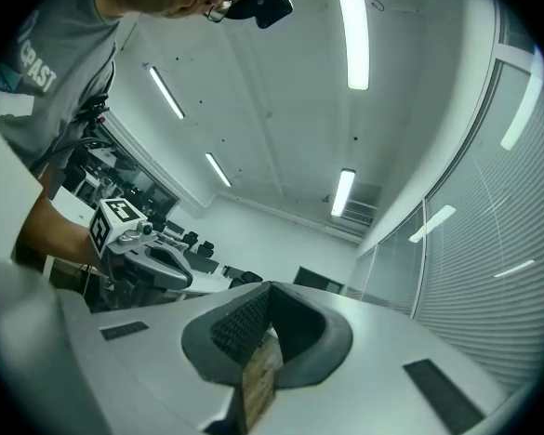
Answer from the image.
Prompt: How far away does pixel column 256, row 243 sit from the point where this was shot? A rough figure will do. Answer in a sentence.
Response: It's 417 centimeters away.

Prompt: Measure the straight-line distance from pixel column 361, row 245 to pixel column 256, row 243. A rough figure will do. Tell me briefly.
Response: About 287 centimeters, straight-line.

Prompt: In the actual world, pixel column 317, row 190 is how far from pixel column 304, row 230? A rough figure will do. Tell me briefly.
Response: Roughly 122 centimeters.

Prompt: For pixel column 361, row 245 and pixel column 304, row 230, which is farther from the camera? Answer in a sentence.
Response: The more distant is pixel column 304, row 230.

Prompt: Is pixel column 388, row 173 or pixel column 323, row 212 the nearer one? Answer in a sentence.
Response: That's pixel column 388, row 173.

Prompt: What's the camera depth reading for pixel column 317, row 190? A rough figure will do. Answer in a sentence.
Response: Its depth is about 343 centimeters.

